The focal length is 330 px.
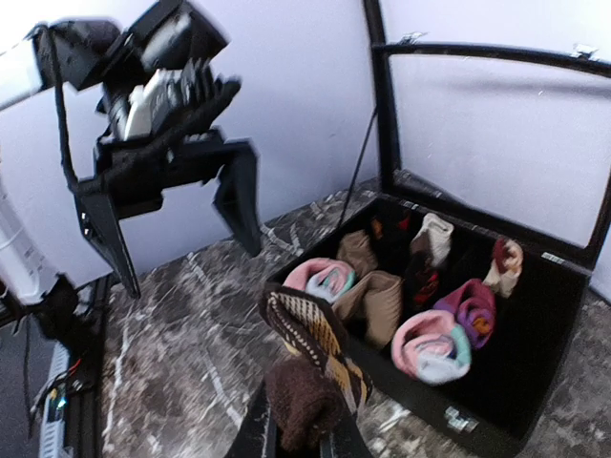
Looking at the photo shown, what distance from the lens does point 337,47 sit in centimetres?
62.1

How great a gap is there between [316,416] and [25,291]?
49.5 centimetres

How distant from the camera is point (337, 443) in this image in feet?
0.202

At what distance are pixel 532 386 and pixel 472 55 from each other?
0.367 meters

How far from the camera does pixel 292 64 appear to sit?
23.84 inches

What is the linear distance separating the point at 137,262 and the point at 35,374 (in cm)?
33.3

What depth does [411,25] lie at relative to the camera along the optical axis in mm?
522

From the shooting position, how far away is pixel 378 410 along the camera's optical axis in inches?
12.42

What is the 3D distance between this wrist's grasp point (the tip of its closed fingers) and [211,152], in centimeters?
17.1

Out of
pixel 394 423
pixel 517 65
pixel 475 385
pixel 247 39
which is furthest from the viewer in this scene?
pixel 247 39

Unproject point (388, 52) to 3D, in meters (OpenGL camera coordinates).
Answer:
(0.127, 0.247, -0.398)

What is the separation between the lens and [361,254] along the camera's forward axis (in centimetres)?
45.4

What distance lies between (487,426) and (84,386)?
53.1 centimetres

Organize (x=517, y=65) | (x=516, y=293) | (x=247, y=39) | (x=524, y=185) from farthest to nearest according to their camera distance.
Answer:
(x=247, y=39) > (x=524, y=185) > (x=517, y=65) > (x=516, y=293)

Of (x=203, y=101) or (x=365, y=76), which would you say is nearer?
(x=203, y=101)

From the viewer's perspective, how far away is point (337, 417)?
7.0 centimetres

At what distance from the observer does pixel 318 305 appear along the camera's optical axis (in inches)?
4.38

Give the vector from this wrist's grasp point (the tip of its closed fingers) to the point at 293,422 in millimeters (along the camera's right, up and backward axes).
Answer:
(-1, 6, 25)

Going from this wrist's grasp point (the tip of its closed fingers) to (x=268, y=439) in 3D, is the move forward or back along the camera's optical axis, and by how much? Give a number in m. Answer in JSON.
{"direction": "back", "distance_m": 0.031}

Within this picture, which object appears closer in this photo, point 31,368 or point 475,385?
point 475,385

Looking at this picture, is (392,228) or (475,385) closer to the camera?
(475,385)

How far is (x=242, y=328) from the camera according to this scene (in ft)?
1.507

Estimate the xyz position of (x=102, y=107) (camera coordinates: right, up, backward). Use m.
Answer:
(-0.164, 0.103, -0.230)

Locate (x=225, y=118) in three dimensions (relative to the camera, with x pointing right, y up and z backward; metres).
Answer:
(-0.139, 0.217, -0.606)

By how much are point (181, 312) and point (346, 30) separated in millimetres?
649

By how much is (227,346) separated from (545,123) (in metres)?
0.556

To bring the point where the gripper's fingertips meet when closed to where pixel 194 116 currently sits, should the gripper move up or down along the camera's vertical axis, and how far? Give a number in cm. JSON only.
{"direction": "up", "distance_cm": 11.0}
